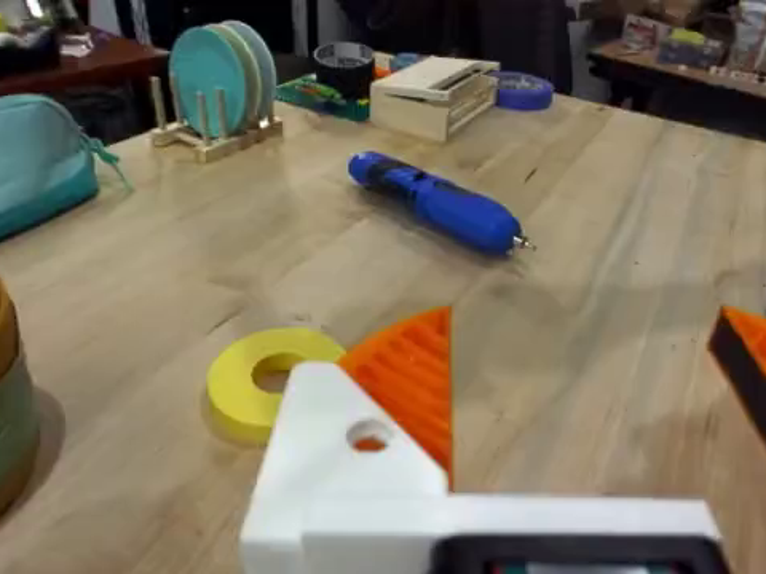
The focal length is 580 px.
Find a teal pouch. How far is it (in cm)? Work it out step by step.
Pixel: (11, 161)
Endpoints: (8, 95), (31, 226)
Apparent size = sqrt((31 - 8)^2 + (226 - 95)^2) = 133 px
True size: about 11.2 cm
Distance from the camera = focal length * true size / apparent size = 580 * 11.2 / 133 = 48.8 cm
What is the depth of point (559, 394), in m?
0.394
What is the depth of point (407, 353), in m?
0.167
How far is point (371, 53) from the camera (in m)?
0.843
